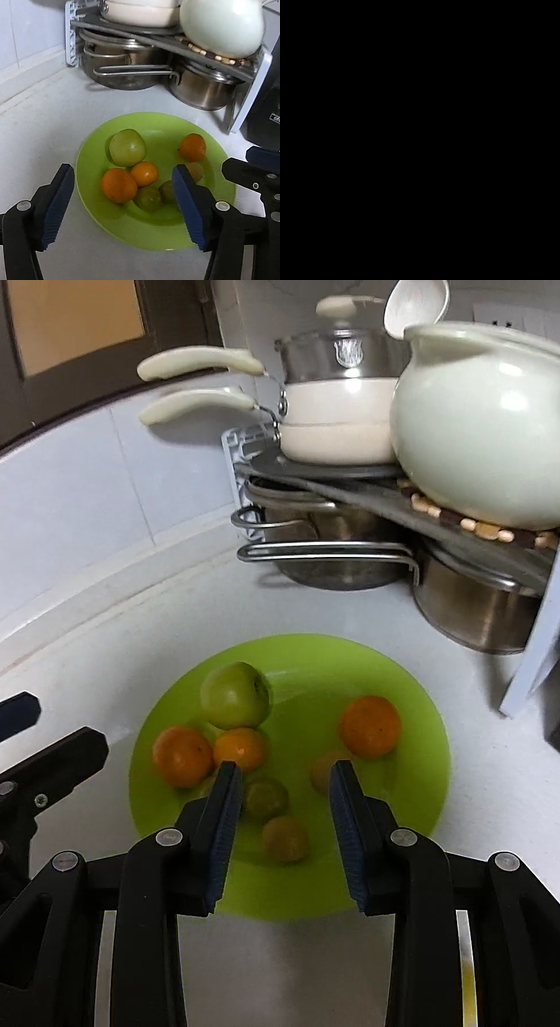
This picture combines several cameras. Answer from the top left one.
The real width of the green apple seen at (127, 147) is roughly 2.0 in.
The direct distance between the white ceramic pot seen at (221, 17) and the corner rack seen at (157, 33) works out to 4.8 in.
